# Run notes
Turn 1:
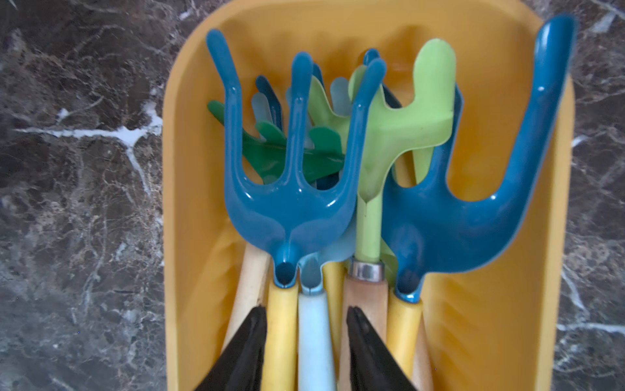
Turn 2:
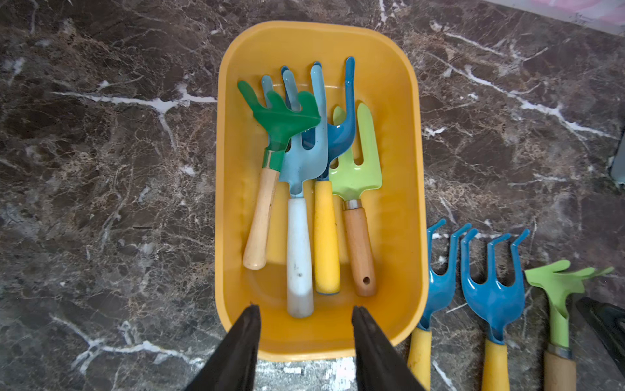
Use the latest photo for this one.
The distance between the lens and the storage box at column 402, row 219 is 0.20 meters.
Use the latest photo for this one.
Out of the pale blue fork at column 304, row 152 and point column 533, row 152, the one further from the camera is point column 533, row 152.
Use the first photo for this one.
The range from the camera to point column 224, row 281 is 0.15 meters.
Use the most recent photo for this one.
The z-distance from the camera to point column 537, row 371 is 0.25 meters.
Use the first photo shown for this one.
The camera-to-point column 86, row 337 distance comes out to 0.18 meters.
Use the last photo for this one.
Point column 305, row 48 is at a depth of 0.20 meters.
